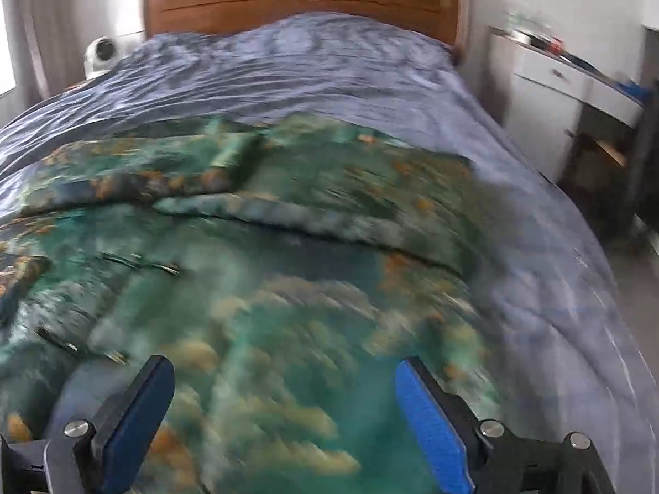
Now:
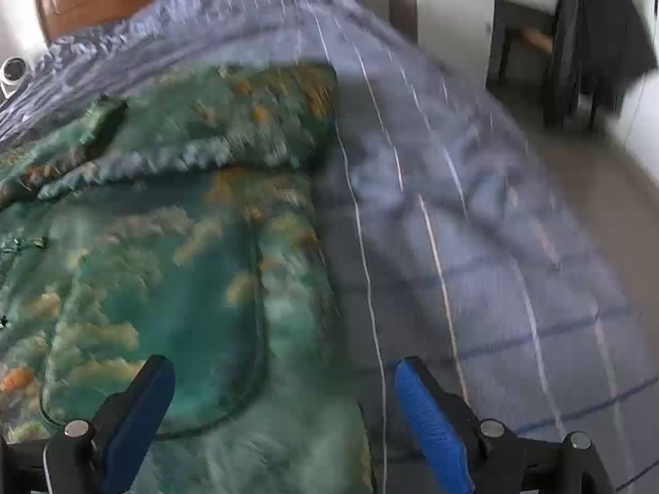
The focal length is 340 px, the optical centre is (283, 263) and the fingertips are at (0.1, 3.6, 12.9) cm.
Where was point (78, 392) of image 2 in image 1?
[262, 477]
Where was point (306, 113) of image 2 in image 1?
[461, 214]
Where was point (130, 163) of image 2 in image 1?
[287, 213]
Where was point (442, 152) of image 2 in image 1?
[563, 284]
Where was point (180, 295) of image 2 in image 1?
[379, 389]
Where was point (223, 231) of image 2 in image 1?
[414, 329]
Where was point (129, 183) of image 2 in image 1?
[278, 231]
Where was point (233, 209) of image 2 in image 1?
[414, 305]
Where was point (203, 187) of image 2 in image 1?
[372, 268]
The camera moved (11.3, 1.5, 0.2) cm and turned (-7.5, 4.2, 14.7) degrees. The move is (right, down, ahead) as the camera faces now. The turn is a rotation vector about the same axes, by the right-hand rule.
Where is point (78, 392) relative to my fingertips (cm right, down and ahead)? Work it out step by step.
Same point in image 1: (262, 477)
Lens distortion: too large to triangulate
Depth ≈ 14.9 cm
Right of the camera ≈ -11.1 cm
Down from the camera ≈ 7.0 cm
From the fingertips = (right, down, depth) - fingertips = (-11.1, 7.0, 14.9) - (0.1, 3.6, 12.9) = (-11.2, 3.4, 2.0) cm
Would closing now pinch that exact spot? no
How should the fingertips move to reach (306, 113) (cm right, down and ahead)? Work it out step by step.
Same point in image 1: (461, 214)
Lens distortion: too large to triangulate
Depth ≈ 29.8 cm
Right of the camera ≈ 2.1 cm
Down from the camera ≈ -14.2 cm
From the fingertips = (right, down, depth) - fingertips = (2.1, -14.2, 29.8) - (0.1, 3.6, 12.9) = (2.0, -17.8, 16.9) cm
Would closing now pinch that exact spot? no
